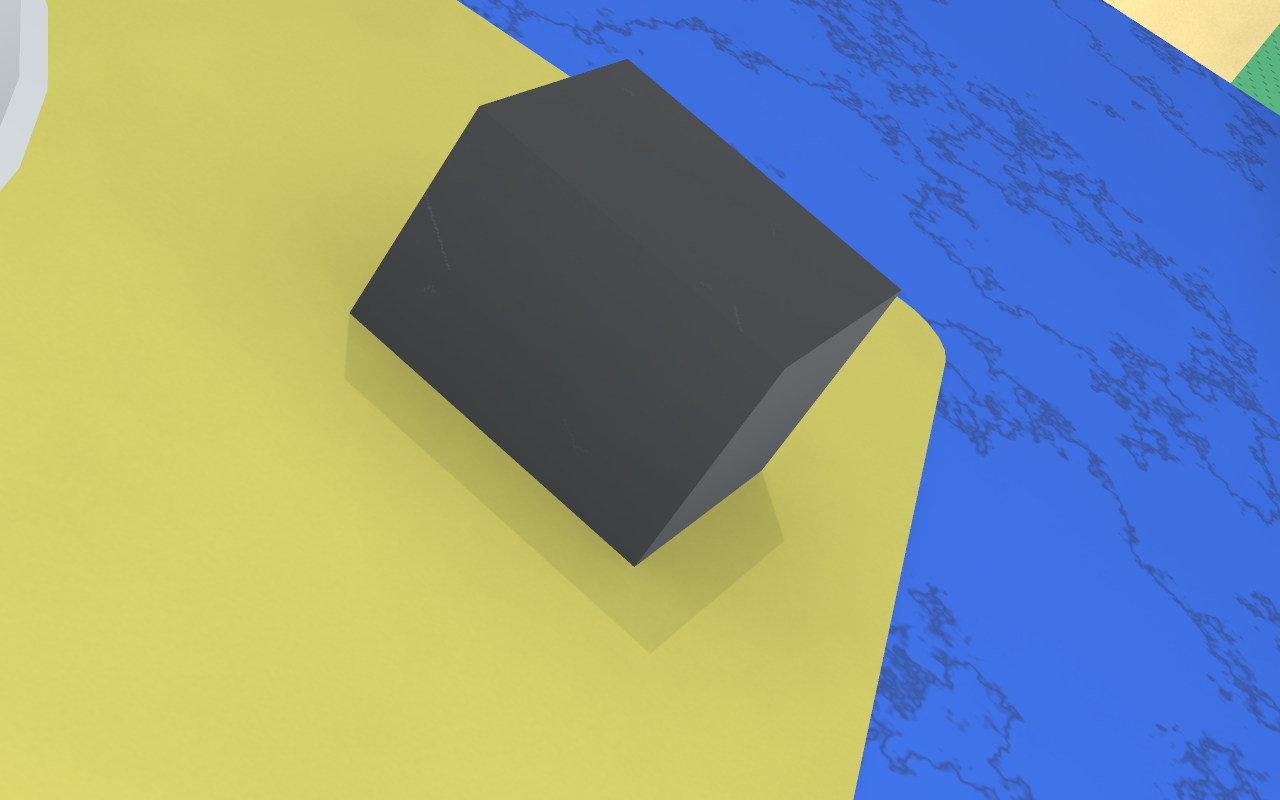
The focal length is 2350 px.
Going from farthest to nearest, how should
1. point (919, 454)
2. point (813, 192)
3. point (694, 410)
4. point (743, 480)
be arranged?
point (813, 192), point (919, 454), point (743, 480), point (694, 410)

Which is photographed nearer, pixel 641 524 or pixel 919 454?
pixel 641 524

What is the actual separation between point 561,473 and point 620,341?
0.073 feet

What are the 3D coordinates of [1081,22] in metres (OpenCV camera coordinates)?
(0.125, -0.107, 0.665)

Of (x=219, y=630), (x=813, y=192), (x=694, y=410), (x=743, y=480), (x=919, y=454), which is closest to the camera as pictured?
(x=219, y=630)

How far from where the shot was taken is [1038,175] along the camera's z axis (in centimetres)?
54.7

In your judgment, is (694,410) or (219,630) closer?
(219,630)

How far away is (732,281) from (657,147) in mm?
30

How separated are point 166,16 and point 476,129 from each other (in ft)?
0.261

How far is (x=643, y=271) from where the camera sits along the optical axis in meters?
0.316

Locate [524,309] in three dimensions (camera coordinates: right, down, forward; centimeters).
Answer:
(-1.6, -1.3, 32.5)

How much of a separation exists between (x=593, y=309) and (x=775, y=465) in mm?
64

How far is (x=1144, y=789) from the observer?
1.184 ft

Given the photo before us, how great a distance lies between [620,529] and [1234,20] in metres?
0.564

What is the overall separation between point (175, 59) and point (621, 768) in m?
0.142

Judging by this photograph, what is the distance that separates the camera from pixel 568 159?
1.058 ft

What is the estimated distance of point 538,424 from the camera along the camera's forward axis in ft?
1.081

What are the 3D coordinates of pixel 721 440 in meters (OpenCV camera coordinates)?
(0.011, 0.005, 0.318)

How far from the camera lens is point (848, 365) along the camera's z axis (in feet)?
1.361

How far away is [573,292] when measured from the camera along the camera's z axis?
0.321 meters

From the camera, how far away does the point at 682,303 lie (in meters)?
0.315

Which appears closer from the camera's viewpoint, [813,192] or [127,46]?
[127,46]

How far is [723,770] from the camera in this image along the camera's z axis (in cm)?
30.4
